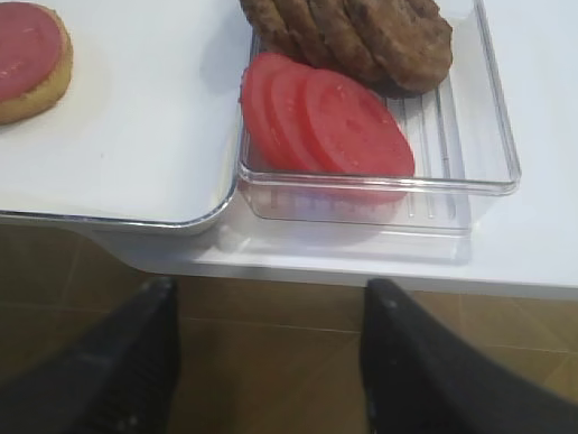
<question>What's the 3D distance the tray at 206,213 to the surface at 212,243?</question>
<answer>Just about 1.1 inches.</answer>
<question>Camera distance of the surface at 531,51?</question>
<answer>The surface at 531,51 sits about 14.9 inches away.</answer>
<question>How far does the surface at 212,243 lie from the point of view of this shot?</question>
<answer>Somewhere near 11.5 inches.</answer>
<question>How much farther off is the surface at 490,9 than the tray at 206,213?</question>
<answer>5.1 inches, approximately.</answer>
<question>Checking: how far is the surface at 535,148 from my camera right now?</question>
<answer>I'd say 13.2 inches.</answer>
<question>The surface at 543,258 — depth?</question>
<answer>Roughly 11.7 inches.</answer>
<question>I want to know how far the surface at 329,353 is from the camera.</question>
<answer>Approximately 41.7 inches.</answer>
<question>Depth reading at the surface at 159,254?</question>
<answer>It's roughly 11.4 inches from the lens.</answer>
